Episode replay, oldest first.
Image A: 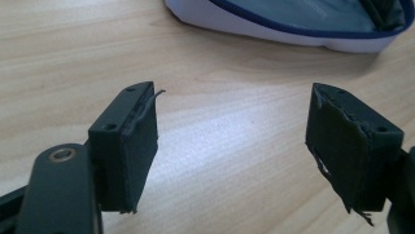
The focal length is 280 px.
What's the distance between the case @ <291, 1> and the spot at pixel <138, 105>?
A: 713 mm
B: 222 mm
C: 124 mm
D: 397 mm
B: 222 mm
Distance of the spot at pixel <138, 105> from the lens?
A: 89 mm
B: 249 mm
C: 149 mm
A: 89 mm
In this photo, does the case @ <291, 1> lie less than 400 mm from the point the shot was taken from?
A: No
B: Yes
B: Yes
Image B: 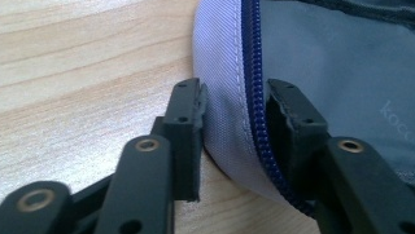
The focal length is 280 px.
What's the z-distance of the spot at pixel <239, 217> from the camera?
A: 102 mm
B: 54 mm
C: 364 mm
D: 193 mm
A: 102 mm
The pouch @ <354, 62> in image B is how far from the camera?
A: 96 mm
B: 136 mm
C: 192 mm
B: 136 mm
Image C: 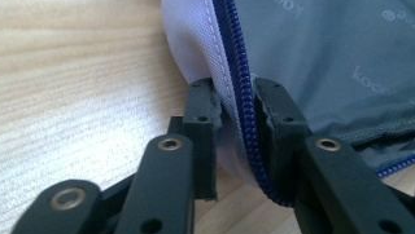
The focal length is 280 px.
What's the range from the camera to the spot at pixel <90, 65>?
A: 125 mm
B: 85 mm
A: 125 mm
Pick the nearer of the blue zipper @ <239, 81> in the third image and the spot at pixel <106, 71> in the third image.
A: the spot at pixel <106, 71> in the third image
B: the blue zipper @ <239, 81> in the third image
B: the blue zipper @ <239, 81> in the third image
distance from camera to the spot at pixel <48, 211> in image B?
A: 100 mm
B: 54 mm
B: 54 mm
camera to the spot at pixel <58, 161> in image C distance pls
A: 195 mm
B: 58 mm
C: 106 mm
C: 106 mm
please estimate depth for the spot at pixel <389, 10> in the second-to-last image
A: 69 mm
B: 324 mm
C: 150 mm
C: 150 mm
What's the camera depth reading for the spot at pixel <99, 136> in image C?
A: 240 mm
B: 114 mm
B: 114 mm
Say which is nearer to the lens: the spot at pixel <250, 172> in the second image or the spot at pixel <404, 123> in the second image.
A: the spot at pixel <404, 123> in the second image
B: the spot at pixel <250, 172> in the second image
B: the spot at pixel <250, 172> in the second image
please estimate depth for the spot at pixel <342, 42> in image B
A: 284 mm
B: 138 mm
B: 138 mm
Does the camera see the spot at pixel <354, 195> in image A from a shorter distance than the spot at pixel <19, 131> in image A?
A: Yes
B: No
A: Yes
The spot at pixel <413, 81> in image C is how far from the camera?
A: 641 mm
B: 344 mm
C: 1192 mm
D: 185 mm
D: 185 mm
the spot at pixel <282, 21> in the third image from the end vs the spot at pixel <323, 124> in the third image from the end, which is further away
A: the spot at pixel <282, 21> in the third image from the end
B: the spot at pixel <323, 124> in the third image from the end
A: the spot at pixel <282, 21> in the third image from the end
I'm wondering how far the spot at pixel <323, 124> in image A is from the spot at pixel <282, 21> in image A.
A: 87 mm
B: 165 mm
B: 165 mm
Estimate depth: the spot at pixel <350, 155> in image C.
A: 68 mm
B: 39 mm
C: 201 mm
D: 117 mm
A: 68 mm
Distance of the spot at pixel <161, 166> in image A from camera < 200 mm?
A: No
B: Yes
B: Yes
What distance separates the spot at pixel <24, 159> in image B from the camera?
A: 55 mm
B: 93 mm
B: 93 mm
